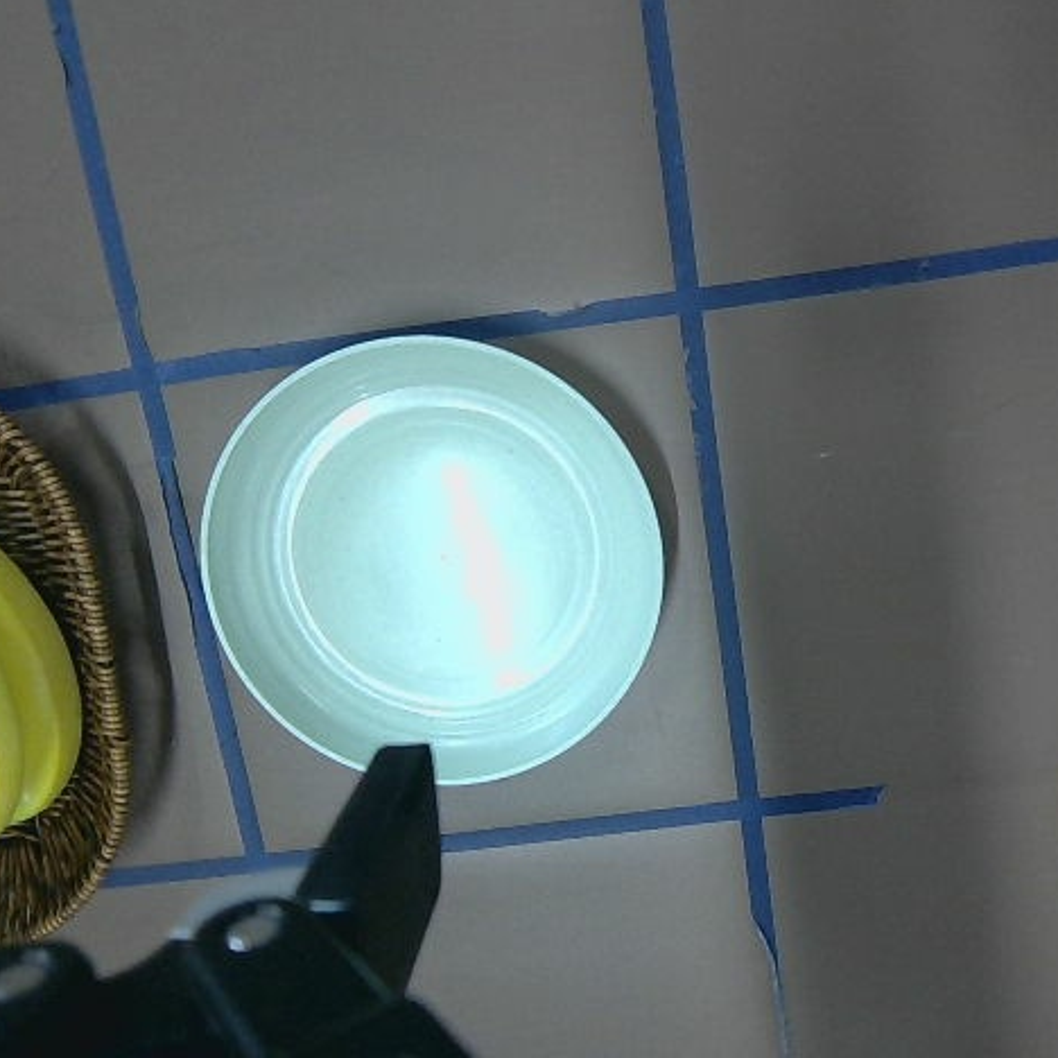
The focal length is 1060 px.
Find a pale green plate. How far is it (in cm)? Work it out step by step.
Location: (435, 552)
Edge pixels: (202, 516), (662, 602)
Apparent span = √((662 − 202)² + (602 − 516)²) = 468 px
True span ≈ 19.9 cm
Distance = focal length × true span ÷ apparent span = 1060 × 19.9 ÷ 468 = 45.1 cm
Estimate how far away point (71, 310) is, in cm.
45.4
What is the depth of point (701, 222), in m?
0.44
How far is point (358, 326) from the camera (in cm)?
45.3
